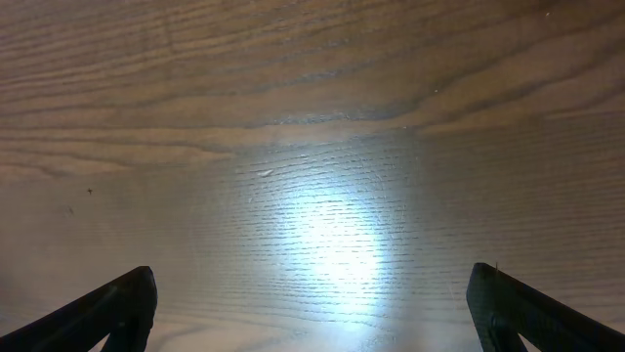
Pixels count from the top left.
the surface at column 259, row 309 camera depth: 30.6 centimeters
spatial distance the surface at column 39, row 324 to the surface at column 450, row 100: 21.8 centimeters
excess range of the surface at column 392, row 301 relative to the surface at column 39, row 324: 20.7 centimeters
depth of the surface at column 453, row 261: 24.4 centimeters
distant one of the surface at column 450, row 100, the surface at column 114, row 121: the surface at column 114, row 121
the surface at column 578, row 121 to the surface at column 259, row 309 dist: 29.2 centimeters
